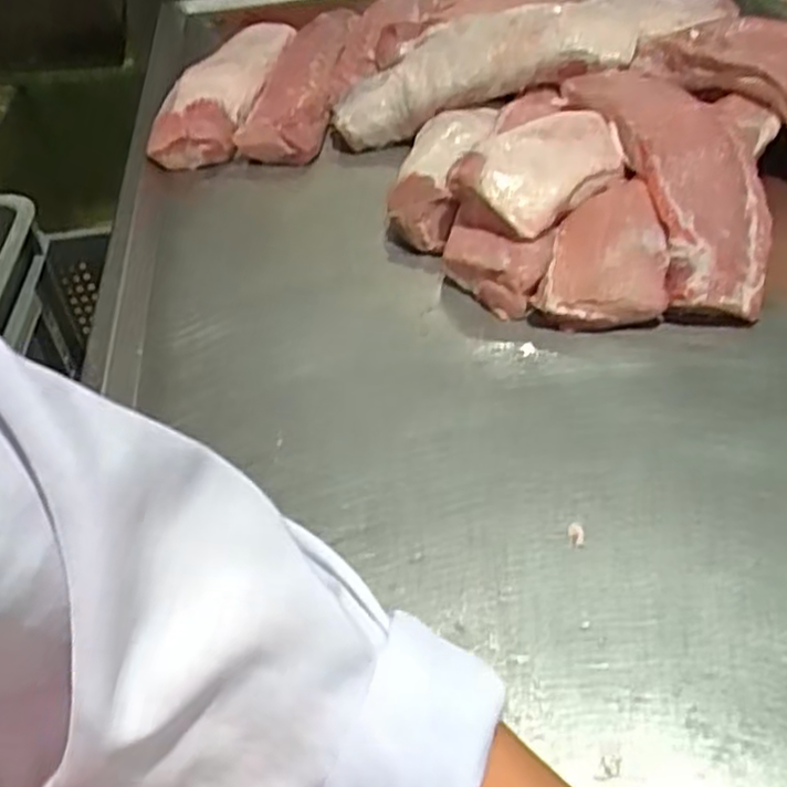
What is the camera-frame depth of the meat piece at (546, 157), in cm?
94.1
